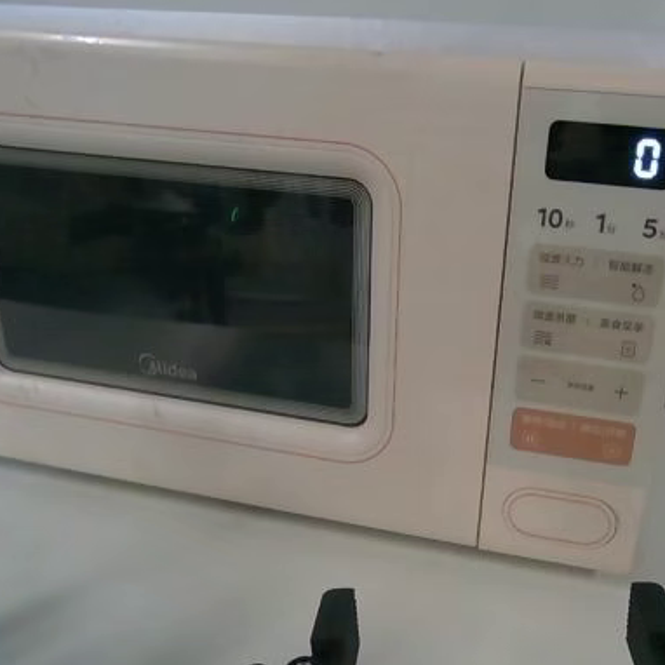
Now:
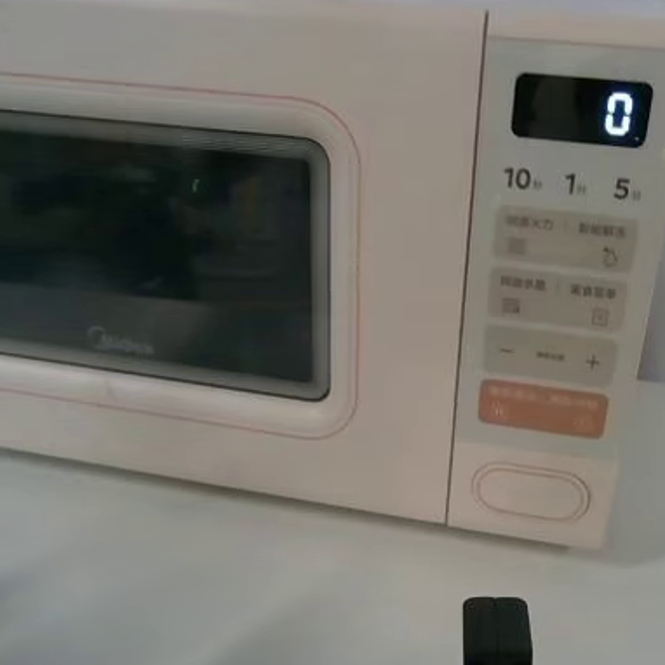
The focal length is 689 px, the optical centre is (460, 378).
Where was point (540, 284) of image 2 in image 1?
[571, 318]
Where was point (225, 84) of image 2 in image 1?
[276, 129]
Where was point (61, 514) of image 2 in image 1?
[108, 531]
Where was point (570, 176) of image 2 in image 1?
[600, 216]
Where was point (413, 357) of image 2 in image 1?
[448, 386]
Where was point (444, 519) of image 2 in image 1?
[475, 542]
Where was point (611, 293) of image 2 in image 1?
[639, 326]
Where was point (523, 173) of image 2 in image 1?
[555, 213]
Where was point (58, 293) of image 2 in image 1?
[112, 321]
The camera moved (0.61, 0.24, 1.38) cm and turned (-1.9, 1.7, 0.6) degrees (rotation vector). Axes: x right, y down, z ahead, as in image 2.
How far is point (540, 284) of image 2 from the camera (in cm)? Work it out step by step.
In image 1: (571, 318)
Lens distortion: small
Corrected for the turn = (571, 318) rotated by (1.9, -1.7, -0.6) degrees = (550, 294)
Disparity in x = 550 − 540 = 10 px
Pixels from centre = 550 − 460 = 90 px
Depth = (focal length × move right − pixels from centre × move ahead) / disparity = (689 × 0.61 − 90 × 1.38) / 10 = (420.29 − 124.2) / 10 = 296.09 / 10 = 29.6 cm
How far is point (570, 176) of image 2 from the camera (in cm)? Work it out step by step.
In image 1: (600, 216)
Lens distortion: small
Corrected for the turn = (600, 216) rotated by (1.9, -1.7, -0.6) degrees = (578, 191)
Disparity in y = 191 − 176 = 15 px
Pixels from centre = 191 − 378 = -187 px
Depth = (focal length × move down − pixels from centre × move ahead) / disparity = (689 × 0.24 − (-187) × 1.38) / 15 = (165.36 − (-258.06)) / 15 = 423.42 / 15 = 28.2 cm
